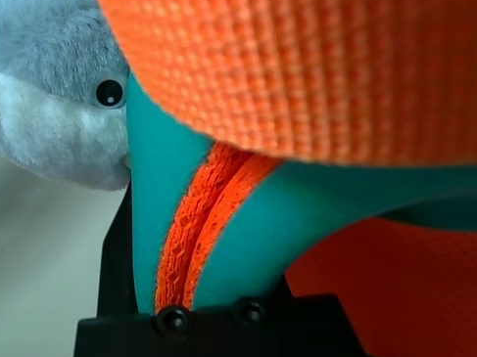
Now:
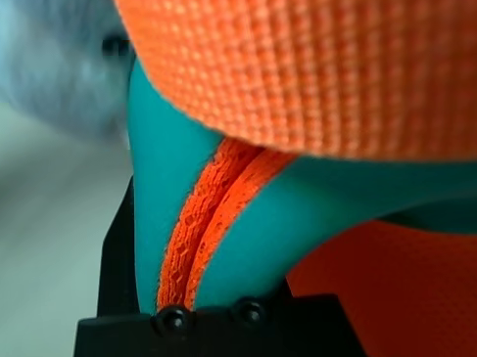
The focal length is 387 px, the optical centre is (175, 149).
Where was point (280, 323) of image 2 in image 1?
on the gripper
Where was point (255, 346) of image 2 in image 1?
on the gripper
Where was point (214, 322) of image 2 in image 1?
on the gripper
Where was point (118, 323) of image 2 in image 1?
on the gripper
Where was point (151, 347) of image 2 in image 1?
on the gripper
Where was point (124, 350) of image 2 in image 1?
on the gripper
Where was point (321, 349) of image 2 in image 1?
on the gripper
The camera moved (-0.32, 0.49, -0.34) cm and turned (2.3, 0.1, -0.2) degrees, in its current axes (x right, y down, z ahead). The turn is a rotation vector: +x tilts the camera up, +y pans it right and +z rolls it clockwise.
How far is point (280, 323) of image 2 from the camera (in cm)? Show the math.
In image 1: it moves with the camera, so can't triangulate
Estimated depth: about 6.8 cm
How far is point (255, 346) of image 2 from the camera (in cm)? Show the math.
In image 1: it moves with the camera, so can't triangulate
Estimated depth: about 6.5 cm
